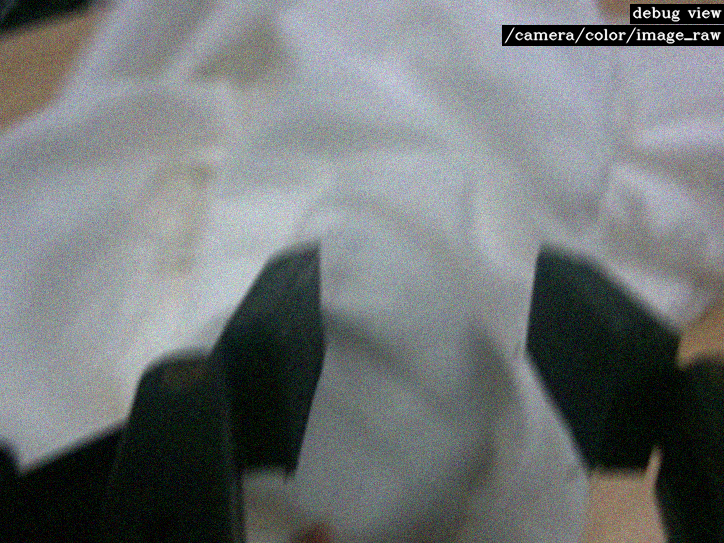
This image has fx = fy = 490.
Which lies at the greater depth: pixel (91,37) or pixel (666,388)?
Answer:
pixel (91,37)
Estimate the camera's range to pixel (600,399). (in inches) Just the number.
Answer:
3.1
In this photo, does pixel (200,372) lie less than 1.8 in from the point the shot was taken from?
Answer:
no
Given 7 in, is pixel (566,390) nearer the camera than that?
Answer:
yes
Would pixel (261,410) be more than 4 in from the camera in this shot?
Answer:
no
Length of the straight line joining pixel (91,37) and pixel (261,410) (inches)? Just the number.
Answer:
14.3
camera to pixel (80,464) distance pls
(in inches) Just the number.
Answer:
2.7
